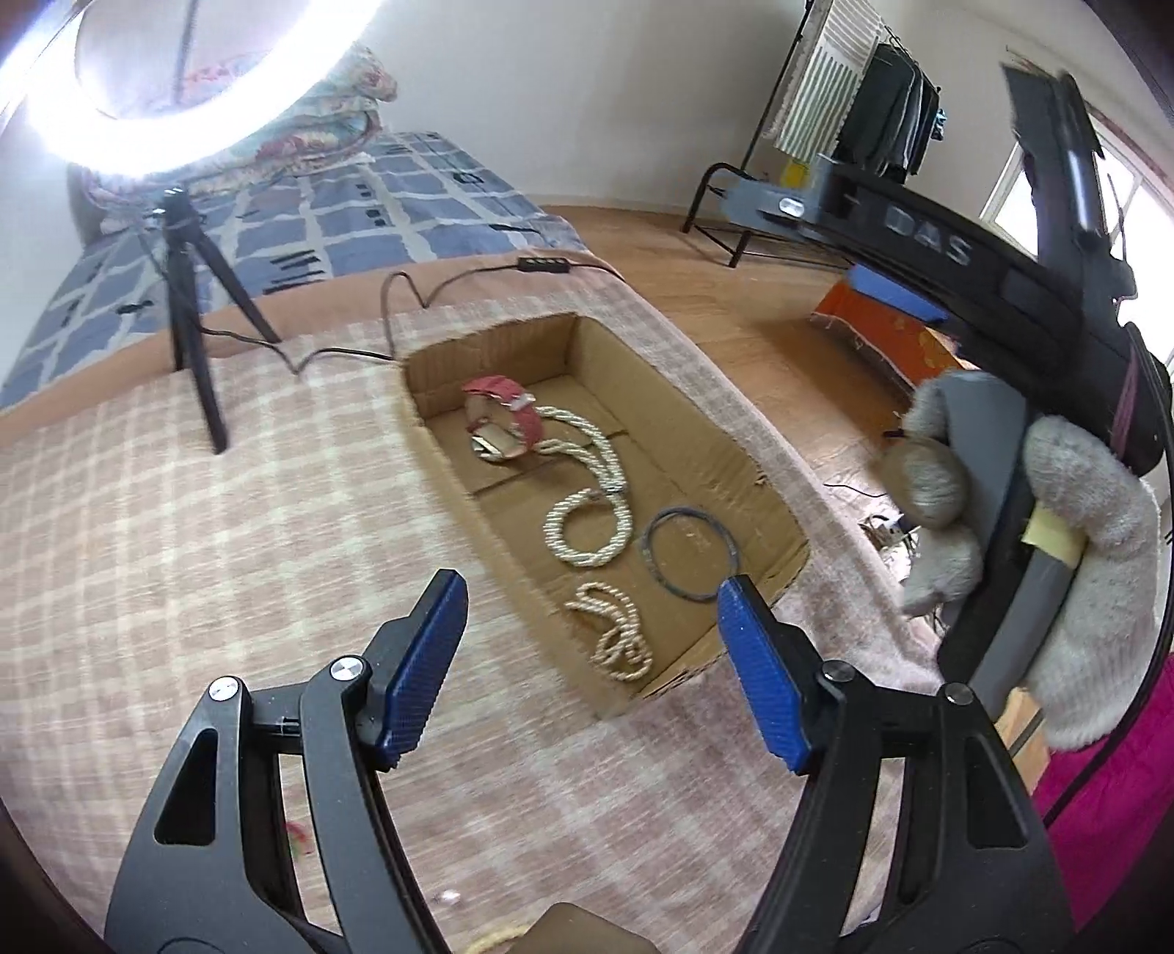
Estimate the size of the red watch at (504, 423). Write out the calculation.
Real size ≈ 6.0 cm
Opposite edges: (491, 376), (514, 459)
Size in the image = √((514 - 491)² + (459 - 376)²) = 86 px
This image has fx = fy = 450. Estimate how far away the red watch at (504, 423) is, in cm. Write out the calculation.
Depth = focal length · real size / size in the image = 450 · 6.0 / 86 = 31.4 cm
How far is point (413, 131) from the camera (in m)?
1.109
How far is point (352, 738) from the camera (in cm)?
5.5
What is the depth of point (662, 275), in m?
1.413
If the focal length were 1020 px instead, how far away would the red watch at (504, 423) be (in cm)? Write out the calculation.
Depth = focal length · real size / size in the image = 1020 · 6.0 / 86 = 71.2 cm
